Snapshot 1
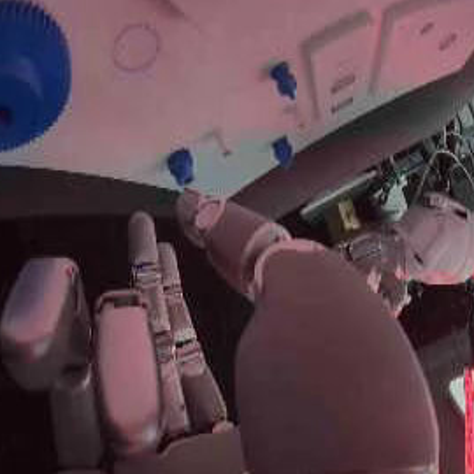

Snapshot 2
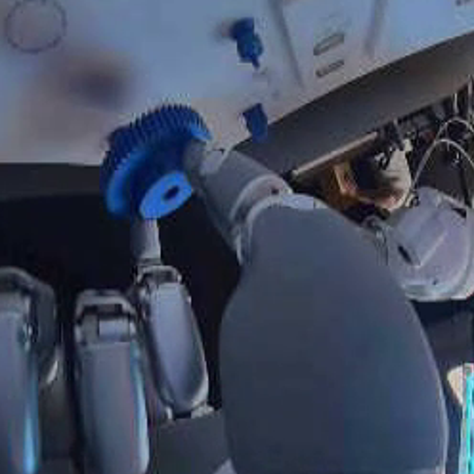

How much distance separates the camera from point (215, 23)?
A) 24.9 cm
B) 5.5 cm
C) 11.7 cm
C) 11.7 cm
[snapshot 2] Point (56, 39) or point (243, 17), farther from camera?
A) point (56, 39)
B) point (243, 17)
B) point (243, 17)
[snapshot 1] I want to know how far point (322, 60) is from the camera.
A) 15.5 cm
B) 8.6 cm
A) 15.5 cm
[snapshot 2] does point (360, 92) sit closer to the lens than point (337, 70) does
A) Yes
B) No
B) No
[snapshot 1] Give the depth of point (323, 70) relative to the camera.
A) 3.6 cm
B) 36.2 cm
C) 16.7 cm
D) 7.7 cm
C) 16.7 cm
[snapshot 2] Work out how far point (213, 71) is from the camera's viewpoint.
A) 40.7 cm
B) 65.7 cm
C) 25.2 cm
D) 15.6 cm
D) 15.6 cm
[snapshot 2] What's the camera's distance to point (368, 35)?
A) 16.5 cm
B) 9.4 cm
A) 16.5 cm
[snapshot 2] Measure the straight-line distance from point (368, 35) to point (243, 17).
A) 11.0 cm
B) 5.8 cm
A) 11.0 cm
